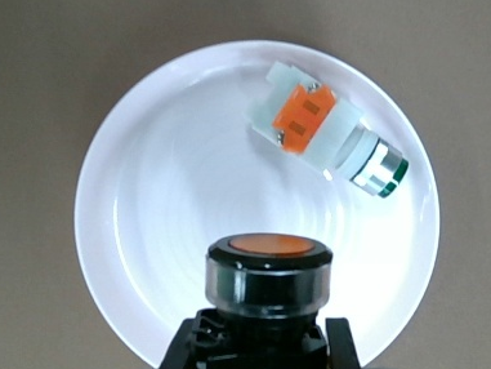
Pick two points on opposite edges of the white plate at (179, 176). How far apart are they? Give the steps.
Physical size: about 18.3 cm
Edges: (76, 203), (437, 201)
Size in the image = sqrt((437 - 76)^2 + (203 - 201)^2) = 361 px
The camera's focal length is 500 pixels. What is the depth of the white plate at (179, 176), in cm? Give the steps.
Distance from the camera = focal length * physical size / size in the image = 500 * 18.3 / 361 = 25.3 cm
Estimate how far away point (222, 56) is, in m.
0.247
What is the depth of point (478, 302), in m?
0.278
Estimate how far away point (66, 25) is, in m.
0.256
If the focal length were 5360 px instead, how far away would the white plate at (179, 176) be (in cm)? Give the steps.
Distance from the camera = focal length * physical size / size in the image = 5360 * 18.3 / 361 = 271.7 cm
